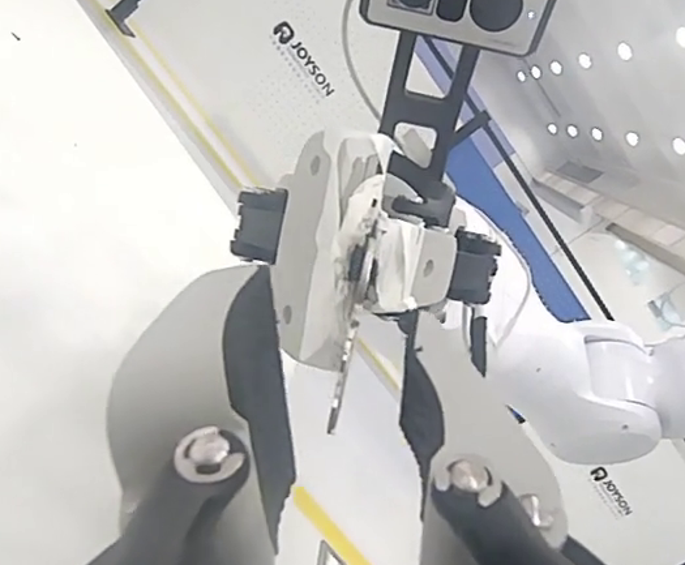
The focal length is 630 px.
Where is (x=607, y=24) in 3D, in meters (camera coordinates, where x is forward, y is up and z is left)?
(6.328, 2.605, -2.671)

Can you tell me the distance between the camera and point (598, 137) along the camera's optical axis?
6897 mm

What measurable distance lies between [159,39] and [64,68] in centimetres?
282.8

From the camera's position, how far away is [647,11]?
5732 millimetres

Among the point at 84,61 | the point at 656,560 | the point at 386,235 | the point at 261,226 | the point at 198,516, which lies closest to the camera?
the point at 198,516

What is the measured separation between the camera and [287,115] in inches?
122.68

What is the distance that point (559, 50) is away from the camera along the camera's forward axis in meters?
6.718

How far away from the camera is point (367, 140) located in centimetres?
15.3

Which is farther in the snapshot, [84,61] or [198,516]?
[84,61]

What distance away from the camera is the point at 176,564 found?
2.93 inches

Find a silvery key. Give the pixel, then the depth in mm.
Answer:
[341,338], 149 mm

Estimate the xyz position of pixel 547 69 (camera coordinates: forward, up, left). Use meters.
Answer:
(6.768, 2.281, -2.202)

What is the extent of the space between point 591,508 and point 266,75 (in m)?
3.020

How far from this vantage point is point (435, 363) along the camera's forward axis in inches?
4.28

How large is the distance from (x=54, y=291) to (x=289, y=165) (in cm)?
289.5

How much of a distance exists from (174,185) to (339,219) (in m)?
0.510

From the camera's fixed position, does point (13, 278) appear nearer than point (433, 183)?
No

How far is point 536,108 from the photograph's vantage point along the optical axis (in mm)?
6882
